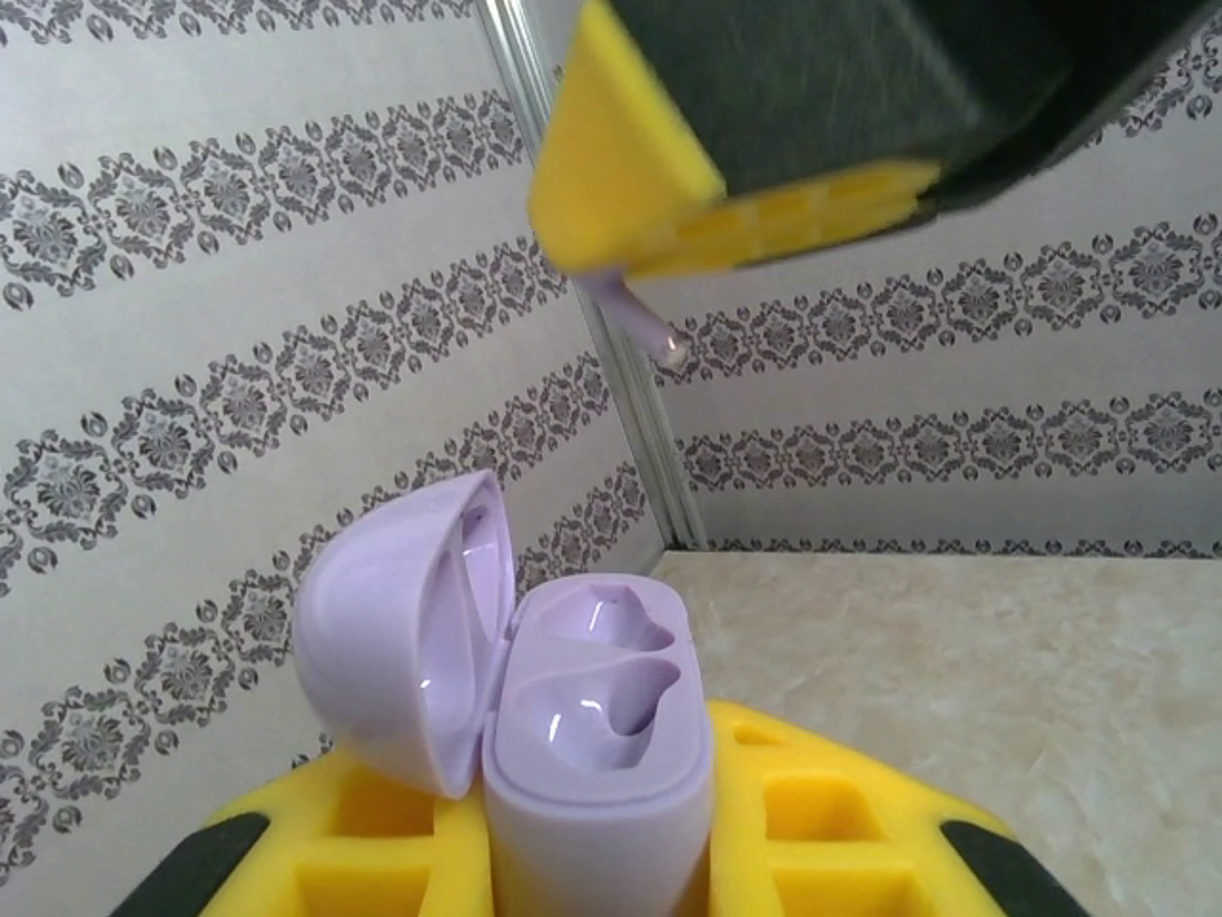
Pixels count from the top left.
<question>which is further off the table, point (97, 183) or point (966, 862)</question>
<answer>Point (97, 183).</answer>
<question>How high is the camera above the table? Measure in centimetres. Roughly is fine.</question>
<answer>39 centimetres.</answer>
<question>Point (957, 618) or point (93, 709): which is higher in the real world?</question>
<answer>Point (93, 709).</answer>
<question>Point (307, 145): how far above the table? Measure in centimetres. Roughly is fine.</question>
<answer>49 centimetres.</answer>
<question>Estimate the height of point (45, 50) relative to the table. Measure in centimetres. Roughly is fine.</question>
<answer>57 centimetres.</answer>
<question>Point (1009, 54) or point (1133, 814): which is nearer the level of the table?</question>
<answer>Point (1133, 814).</answer>
